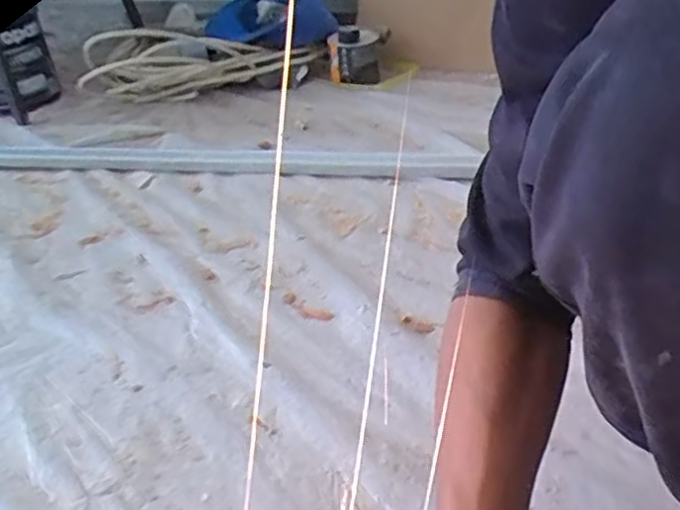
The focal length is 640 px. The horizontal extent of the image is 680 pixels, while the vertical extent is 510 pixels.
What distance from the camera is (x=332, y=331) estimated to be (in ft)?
2.192

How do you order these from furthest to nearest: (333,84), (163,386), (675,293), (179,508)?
(333,84) > (163,386) > (179,508) > (675,293)

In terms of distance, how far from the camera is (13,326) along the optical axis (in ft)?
2.353

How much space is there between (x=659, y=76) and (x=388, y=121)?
0.957 metres

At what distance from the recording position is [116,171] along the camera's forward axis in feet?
3.248

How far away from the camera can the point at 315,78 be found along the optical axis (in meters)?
1.259

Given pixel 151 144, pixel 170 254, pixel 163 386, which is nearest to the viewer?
pixel 163 386

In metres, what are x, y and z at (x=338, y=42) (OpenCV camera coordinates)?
(-0.003, -0.410, 1.246)

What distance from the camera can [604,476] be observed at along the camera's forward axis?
1.692 feet

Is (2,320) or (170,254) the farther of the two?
(170,254)

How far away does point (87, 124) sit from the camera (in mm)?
1116

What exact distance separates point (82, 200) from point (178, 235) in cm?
19.9

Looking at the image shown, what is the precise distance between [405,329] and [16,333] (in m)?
0.426

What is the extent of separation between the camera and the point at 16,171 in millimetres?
1027

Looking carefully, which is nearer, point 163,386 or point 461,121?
point 163,386

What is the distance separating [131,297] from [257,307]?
0.504 ft

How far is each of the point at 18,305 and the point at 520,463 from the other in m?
0.614

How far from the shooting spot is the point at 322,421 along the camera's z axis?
0.566 meters

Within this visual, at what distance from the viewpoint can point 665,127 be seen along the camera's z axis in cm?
15.7

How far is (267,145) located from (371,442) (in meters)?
0.626

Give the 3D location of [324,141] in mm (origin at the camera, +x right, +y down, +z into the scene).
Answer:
(-25, -186, 1060)

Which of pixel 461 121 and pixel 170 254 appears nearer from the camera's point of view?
pixel 170 254

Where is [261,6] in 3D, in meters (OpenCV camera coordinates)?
(-0.161, -0.510, 1.322)
